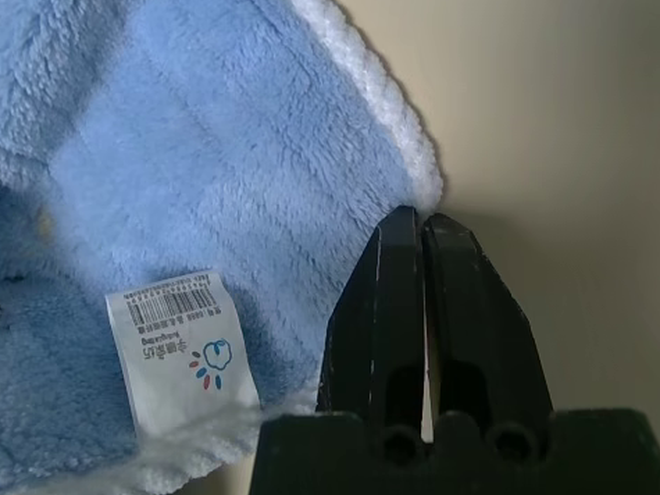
Determine the physical width of the small white tag. The span of the small white tag from edge to edge is 2.5 cm.
Find the distance between the white edging and the camera. Relative to the camera, the white edging sits at a depth of 11.4 cm.
Please determine how far apart the small white tag and the white edging are. The estimated distance from the white edging to the small white tag is 7.1 cm.
